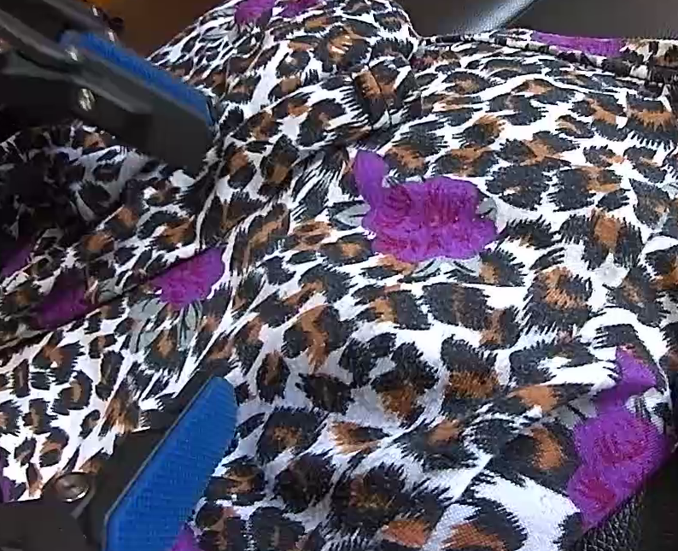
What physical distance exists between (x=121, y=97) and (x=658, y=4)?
0.29 metres

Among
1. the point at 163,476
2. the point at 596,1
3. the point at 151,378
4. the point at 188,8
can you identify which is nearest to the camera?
the point at 163,476

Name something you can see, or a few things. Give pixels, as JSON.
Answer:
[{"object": "leopard-print garment", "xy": [452, 235]}]

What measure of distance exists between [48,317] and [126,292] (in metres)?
0.04

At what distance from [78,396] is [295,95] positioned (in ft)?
0.43

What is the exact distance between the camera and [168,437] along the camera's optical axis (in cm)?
8.9

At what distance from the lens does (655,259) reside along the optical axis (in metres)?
0.11

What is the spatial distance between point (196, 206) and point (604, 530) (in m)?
0.17

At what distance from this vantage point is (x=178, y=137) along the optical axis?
159mm

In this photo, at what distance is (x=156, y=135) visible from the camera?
0.15 m

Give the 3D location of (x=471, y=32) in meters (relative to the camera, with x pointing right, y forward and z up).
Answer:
(0.073, 0.275, 0.140)

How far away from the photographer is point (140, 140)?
154mm

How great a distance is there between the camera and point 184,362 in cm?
15.7

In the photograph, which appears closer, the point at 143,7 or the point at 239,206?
the point at 239,206

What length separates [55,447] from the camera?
0.518 ft

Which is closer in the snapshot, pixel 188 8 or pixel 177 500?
pixel 177 500

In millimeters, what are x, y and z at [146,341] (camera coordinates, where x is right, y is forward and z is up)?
(-66, 171, -23)

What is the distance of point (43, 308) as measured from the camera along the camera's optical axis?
191mm
